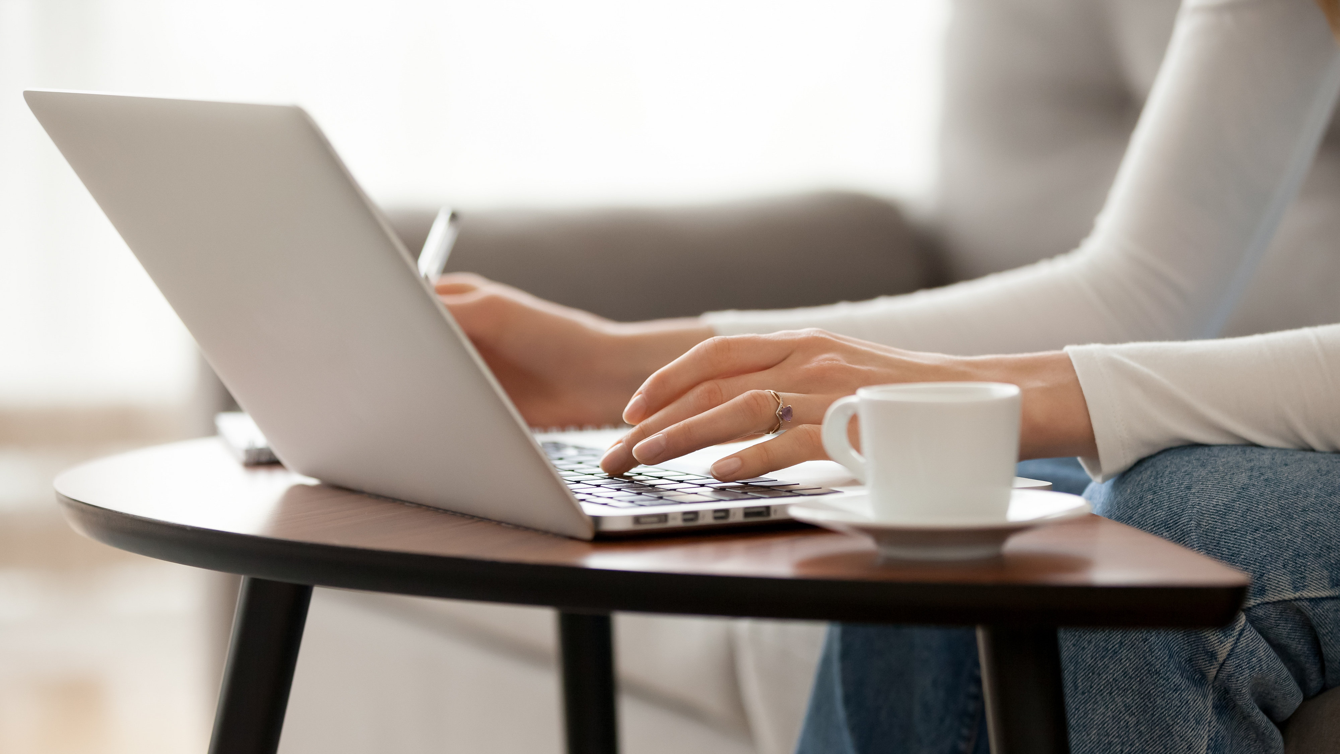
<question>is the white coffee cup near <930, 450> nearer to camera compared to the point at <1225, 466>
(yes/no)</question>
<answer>yes</answer>
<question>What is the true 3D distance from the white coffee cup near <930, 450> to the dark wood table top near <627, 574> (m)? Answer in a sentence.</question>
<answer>The Euclidean distance from the white coffee cup near <930, 450> to the dark wood table top near <627, 574> measures 0.152 m.</answer>
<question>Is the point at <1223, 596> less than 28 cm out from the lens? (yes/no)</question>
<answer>no</answer>
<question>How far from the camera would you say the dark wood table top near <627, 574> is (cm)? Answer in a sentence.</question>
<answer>The camera sees the dark wood table top near <627, 574> at a depth of 71.4 cm.</answer>
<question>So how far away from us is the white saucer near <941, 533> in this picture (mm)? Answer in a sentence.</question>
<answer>From where the picture was taken, the white saucer near <941, 533> is about 702 mm away.</answer>
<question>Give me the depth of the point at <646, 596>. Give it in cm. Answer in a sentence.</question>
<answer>Relative to the camera, the point at <646, 596> sits at a depth of 71.1 cm.</answer>
